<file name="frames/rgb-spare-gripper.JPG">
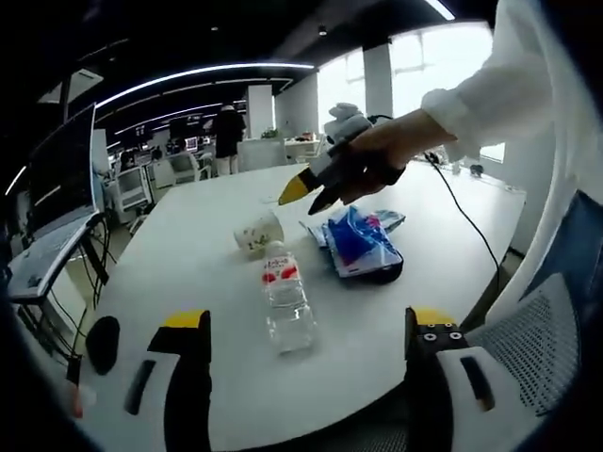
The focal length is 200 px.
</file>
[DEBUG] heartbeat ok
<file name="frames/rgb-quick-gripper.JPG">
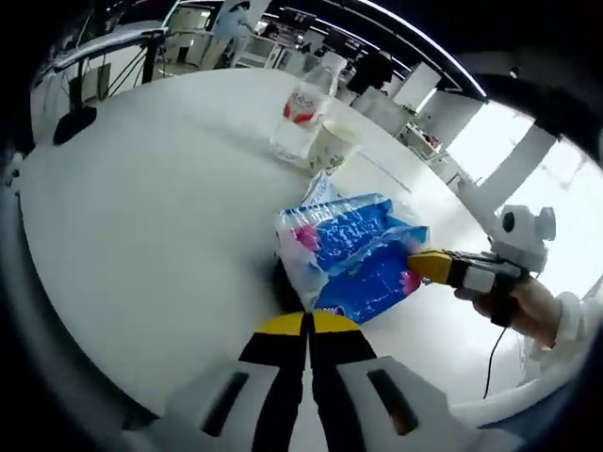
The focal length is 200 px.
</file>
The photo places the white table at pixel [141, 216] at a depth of 14cm.
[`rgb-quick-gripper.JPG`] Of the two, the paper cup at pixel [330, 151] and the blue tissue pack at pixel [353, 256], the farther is the paper cup.
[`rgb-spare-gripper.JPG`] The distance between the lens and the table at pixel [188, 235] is 44cm.
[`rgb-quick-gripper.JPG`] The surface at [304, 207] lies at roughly 17cm from the camera.
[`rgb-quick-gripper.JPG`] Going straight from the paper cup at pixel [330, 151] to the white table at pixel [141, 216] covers 25cm.
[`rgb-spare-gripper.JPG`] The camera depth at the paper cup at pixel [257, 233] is 35cm.
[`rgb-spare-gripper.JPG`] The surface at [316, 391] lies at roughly 14cm from the camera.
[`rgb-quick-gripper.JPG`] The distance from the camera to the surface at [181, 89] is 31cm.
